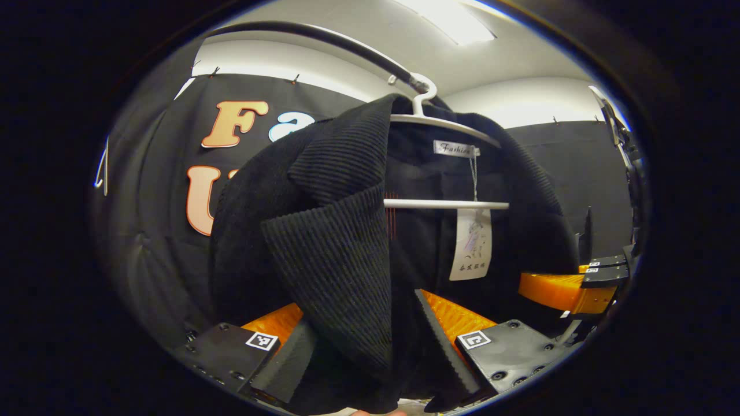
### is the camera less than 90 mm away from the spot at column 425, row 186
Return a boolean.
false

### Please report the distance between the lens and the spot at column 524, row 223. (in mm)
119 mm

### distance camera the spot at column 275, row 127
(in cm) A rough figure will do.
69 cm

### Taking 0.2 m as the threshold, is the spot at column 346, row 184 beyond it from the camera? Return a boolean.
false

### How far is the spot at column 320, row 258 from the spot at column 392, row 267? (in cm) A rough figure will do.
8 cm

